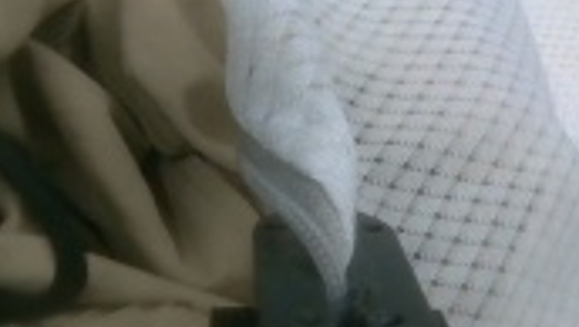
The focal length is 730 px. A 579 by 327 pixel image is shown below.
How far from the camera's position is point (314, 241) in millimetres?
98

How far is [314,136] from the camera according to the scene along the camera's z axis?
0.106 m

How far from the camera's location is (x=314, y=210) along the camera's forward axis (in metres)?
0.100

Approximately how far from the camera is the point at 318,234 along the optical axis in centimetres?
9.8

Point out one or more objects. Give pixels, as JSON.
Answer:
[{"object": "white mesh bag", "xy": [577, 150]}]

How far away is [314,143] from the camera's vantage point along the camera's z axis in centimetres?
10.5

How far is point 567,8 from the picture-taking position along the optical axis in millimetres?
366
